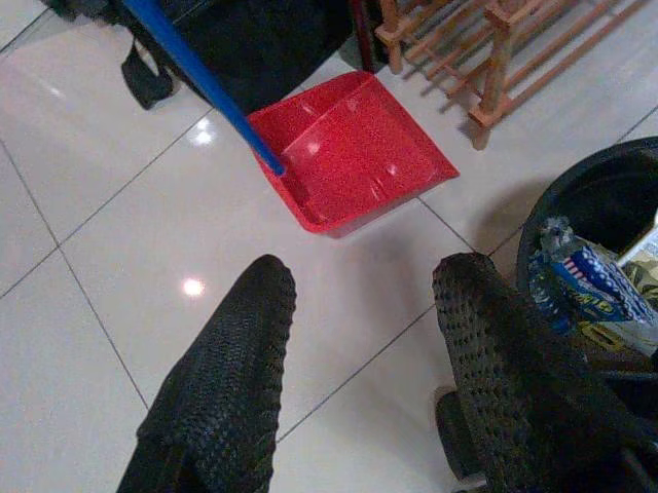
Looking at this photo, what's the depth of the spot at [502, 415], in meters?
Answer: 0.066m
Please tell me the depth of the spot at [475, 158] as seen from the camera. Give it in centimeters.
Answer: 68.7cm
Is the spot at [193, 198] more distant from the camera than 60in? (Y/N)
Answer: N
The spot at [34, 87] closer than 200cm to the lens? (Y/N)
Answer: Y
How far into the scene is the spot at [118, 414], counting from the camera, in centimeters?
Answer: 73.3cm
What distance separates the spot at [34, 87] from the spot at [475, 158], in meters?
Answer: 1.053m
